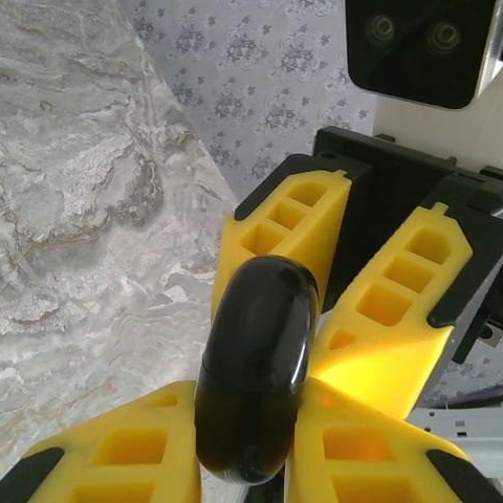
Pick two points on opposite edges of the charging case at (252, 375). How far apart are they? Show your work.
Real span ≈ 4.2 cm
Opposite edges: (230, 480), (277, 256)
Apparent span = √((277 − 230)² + (480 − 256)²) = 229 px
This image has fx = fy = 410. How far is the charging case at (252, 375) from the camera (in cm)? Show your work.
Depth = focal length × real span / apparent span = 410 × 4.2 / 229 = 7.5 cm
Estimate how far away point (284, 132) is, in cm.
63.1
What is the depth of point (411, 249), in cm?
11.1
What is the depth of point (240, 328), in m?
0.072
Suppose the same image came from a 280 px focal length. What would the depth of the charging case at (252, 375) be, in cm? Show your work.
Depth = focal length × real span / apparent span = 280 × 4.2 / 229 = 5.1 cm
